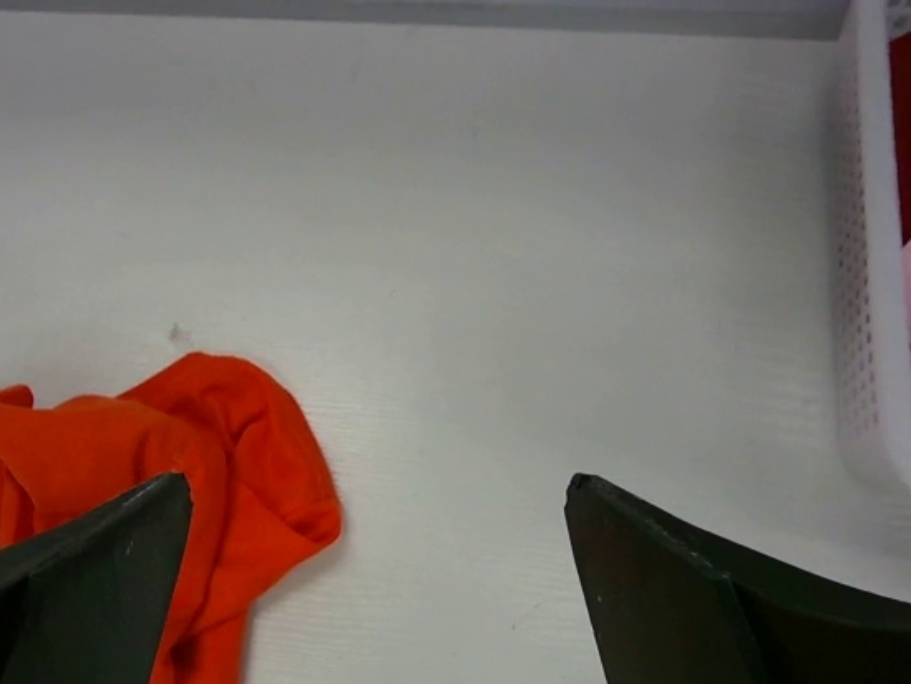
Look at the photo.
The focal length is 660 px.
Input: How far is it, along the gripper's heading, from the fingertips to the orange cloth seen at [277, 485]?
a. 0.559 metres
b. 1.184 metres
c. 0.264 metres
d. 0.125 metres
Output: d. 0.125 metres
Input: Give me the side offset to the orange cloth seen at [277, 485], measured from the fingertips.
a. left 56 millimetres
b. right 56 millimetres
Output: a. left 56 millimetres
